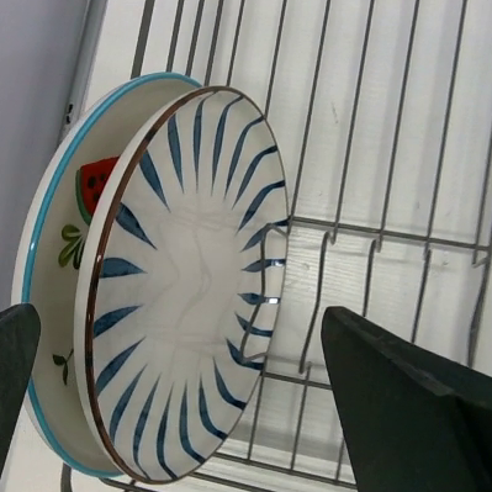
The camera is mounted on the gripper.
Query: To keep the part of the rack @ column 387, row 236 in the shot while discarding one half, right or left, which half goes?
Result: left
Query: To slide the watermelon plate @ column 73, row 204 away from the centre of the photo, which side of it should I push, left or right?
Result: right
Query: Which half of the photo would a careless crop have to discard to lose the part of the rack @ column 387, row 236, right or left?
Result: right
